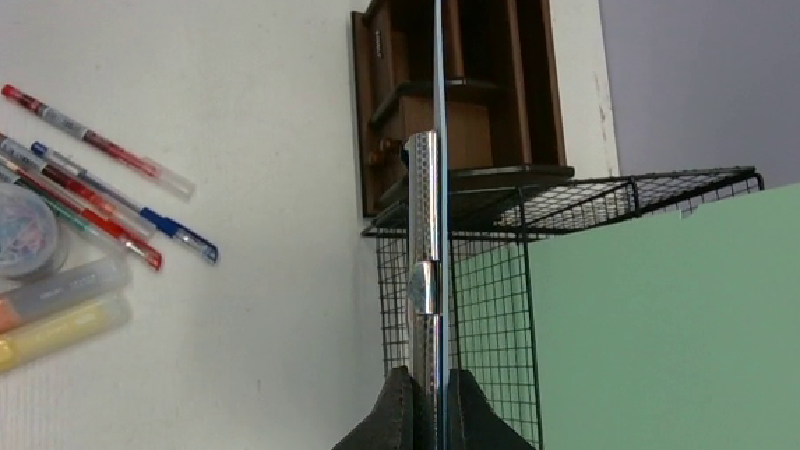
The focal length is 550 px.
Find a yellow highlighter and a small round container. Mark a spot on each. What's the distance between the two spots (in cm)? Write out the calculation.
Yellow highlighter: at (102, 315), depth ≈ 40.1 cm
Small round container: at (25, 242), depth ≈ 35.3 cm
Gap across the image ≈ 5.3 cm
Depth gap = 40.1 − 35.3 = 4.8 cm
Distance = √(gap across the image² + depth gap²) = √(5.3² + 4.8²) = 7.2 cm
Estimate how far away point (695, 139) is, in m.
0.562
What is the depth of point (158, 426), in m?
0.411
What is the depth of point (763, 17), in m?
0.498
